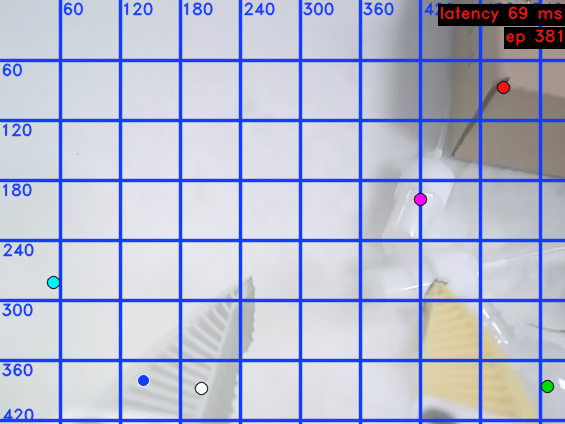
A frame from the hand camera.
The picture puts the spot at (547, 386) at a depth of 15.1 cm.
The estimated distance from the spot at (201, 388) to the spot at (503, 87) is 14.7 cm.
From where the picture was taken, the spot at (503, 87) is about 15.1 cm away.
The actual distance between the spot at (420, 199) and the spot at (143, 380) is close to 12.7 cm.
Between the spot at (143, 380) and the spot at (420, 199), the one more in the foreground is the spot at (143, 380).
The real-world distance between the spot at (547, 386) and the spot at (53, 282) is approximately 20.3 cm.
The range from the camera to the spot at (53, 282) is 17.0 cm.
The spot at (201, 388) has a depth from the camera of 8.4 cm.
